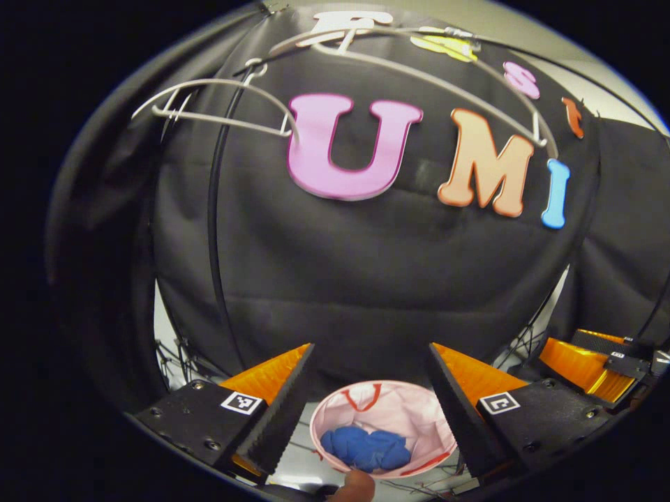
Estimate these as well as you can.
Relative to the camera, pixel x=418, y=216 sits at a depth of fifty-one centimetres.
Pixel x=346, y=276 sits fifty-seven centimetres from the camera.
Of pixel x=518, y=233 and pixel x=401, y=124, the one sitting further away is pixel x=518, y=233.
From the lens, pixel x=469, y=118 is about forty centimetres away.
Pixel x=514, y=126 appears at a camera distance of sixteen centimetres.
